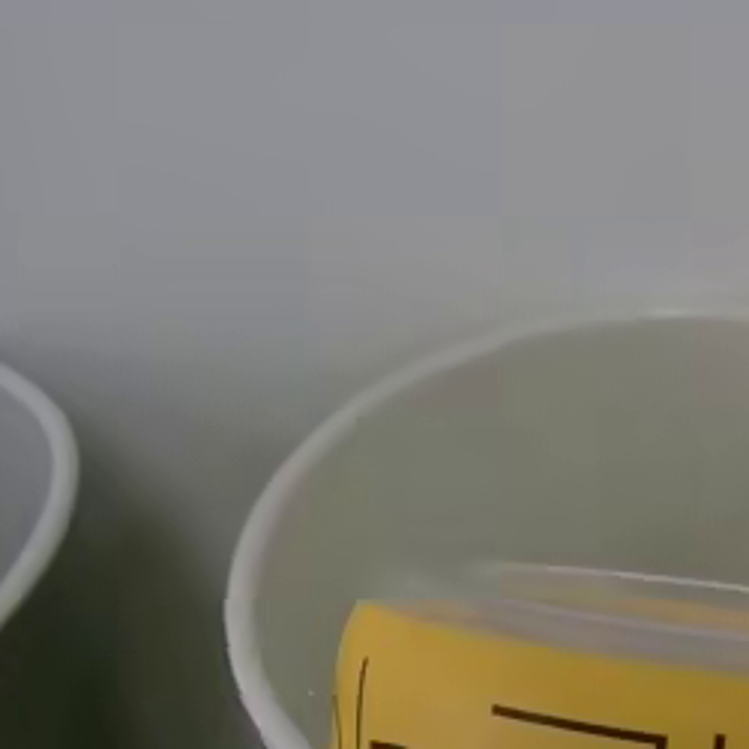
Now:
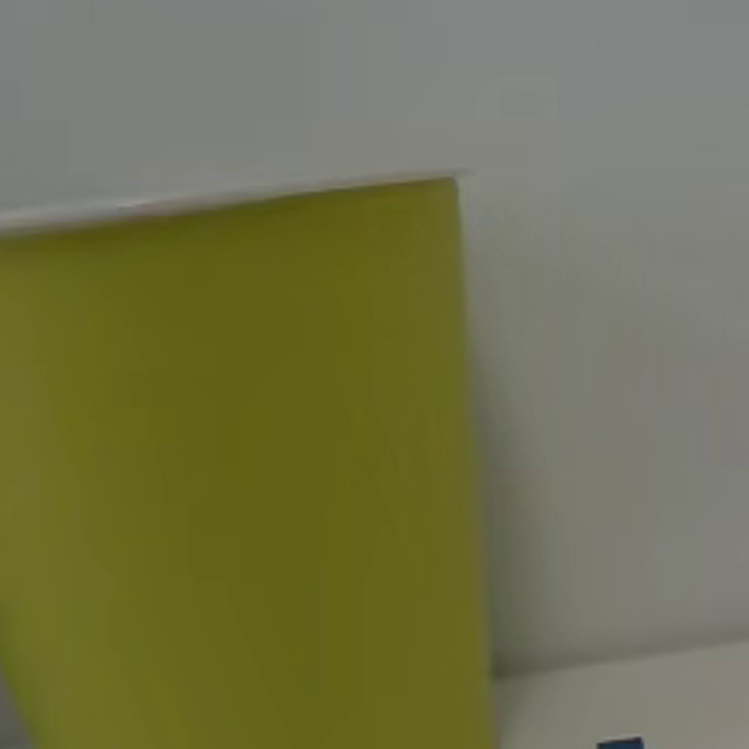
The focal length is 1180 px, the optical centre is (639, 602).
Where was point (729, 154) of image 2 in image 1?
out of view
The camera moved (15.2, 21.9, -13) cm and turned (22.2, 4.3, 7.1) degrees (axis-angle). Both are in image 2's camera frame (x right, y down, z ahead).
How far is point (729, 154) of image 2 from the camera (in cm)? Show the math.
Match in image 1: out of view, so can't triangulate
Depth: about 50.4 cm
